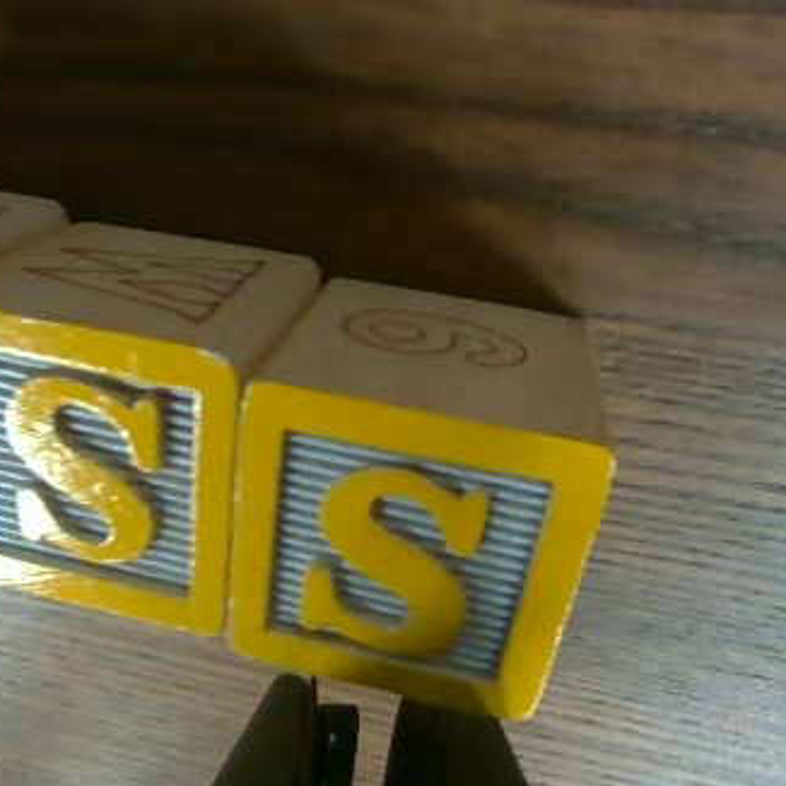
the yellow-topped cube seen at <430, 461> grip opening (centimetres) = 2.9
